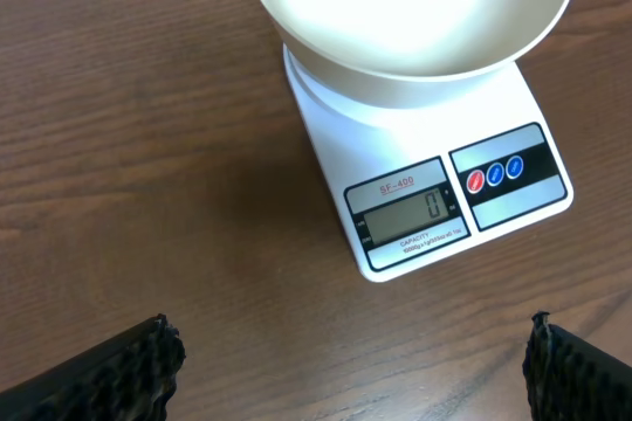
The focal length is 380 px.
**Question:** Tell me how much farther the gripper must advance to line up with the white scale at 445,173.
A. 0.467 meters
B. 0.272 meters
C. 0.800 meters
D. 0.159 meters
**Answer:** D.

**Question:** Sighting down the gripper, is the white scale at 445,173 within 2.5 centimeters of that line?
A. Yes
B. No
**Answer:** B.

